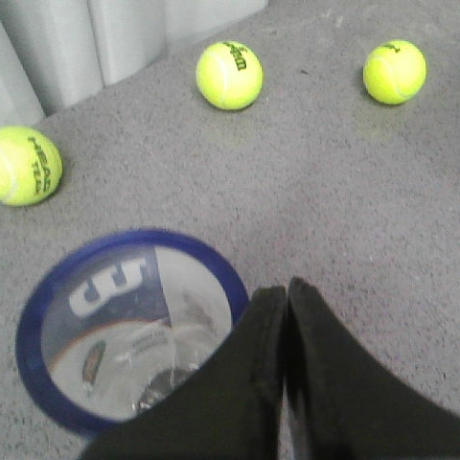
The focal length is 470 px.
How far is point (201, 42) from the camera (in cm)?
55.2
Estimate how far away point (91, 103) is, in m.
0.483
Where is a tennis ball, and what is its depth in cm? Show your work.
Pixel: (20, 162)
Edge pixels: (20, 126), (20, 205)
Size in the image = 205 - 126 = 79 px
Real size ≈ 6.4 cm
Depth = focal length · real size / size in the image = 470 · 6.4 / 79 = 38.1 cm
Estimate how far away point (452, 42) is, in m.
0.606
